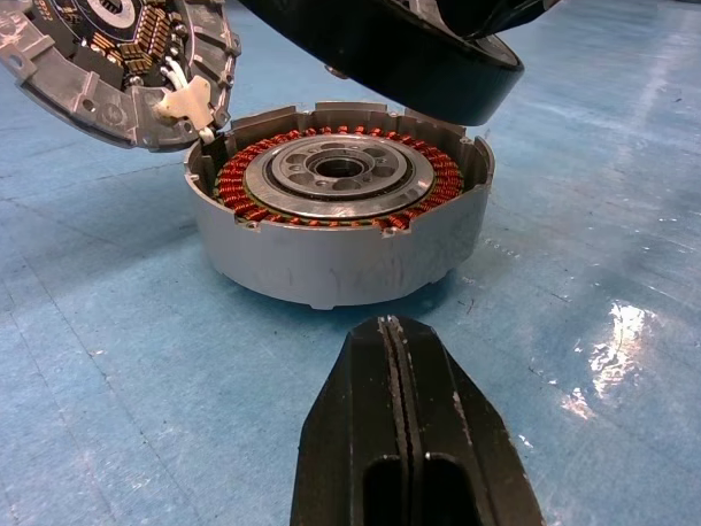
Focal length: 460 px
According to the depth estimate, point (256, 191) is 136 mm from the camera.
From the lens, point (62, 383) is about 114 mm away.
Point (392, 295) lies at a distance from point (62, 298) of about 103 mm.
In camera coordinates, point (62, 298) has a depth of 139 mm.
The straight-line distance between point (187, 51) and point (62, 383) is 114 mm.
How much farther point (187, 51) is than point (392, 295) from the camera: 29 mm.
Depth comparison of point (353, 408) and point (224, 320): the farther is point (224, 320).
